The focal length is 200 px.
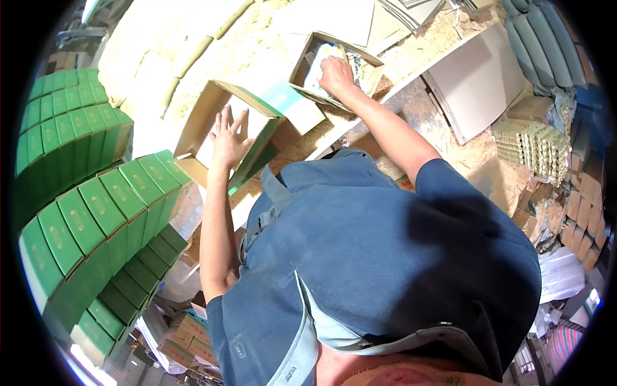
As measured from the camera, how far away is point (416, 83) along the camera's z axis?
1.100 metres

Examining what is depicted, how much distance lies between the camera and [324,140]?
68.5cm

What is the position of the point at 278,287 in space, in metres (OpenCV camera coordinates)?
(-0.039, 0.098, 0.181)

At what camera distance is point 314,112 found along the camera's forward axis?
55.3cm

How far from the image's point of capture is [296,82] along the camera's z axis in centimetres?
50.8

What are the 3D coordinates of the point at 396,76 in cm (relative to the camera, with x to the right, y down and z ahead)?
(26.5, -37.9, 53.9)

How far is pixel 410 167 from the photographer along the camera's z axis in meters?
0.349

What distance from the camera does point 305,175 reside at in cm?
31.2

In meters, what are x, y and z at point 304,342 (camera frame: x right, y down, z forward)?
(-0.010, 0.116, 0.118)

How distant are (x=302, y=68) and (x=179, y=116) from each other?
1.548ft

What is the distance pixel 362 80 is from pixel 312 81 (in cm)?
14.9

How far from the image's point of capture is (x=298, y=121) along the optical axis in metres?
0.571

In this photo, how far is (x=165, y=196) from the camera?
48.6 centimetres

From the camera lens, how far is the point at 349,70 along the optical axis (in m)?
0.429

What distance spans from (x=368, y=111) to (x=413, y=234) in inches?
12.54
